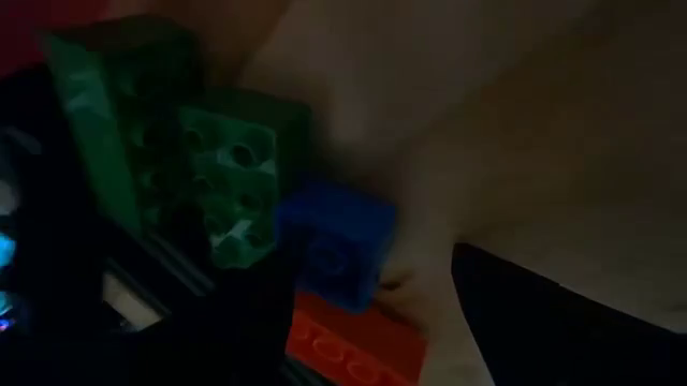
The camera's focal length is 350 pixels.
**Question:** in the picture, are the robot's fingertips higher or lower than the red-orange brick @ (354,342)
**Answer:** higher

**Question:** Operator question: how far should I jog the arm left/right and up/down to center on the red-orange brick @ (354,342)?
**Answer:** left: 0.7 centimetres and down: 3.9 centimetres

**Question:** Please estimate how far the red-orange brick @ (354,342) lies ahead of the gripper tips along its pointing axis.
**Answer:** 0.5 centimetres

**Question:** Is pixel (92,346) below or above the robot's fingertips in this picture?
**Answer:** below

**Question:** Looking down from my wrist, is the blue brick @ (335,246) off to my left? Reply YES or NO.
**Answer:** YES

